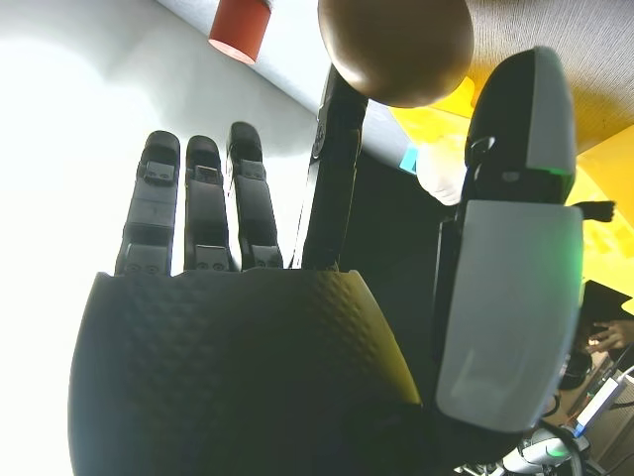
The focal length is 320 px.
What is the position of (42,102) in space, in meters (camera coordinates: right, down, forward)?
(-0.211, -0.117, 0.227)

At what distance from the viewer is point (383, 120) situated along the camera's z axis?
361 millimetres

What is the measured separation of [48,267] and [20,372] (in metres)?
0.11

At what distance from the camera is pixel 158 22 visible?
262 mm

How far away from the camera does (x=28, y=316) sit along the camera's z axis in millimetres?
284

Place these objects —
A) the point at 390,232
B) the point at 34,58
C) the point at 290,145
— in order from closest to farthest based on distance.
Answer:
the point at 34,58 → the point at 290,145 → the point at 390,232

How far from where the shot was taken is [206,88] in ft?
1.06

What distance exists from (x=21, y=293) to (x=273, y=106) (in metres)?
0.34

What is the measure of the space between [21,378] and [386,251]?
0.67m

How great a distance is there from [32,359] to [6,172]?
7.38 inches

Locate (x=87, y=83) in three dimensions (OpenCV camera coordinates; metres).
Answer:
(-0.185, -0.138, 0.242)

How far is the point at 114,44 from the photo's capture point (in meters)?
0.24

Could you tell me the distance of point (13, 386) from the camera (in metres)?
0.29

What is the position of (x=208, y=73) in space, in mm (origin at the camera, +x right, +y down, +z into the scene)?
(-113, -187, 319)

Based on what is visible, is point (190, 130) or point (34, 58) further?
point (190, 130)

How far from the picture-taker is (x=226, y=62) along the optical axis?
1.084 ft

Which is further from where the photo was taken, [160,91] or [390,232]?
[390,232]

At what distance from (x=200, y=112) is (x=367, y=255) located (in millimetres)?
515

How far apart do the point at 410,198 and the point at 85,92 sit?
0.69m

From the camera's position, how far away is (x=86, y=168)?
0.896 ft

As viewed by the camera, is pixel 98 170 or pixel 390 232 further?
pixel 390 232

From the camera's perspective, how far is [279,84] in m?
0.39

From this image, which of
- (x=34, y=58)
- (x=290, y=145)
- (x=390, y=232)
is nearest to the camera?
(x=34, y=58)
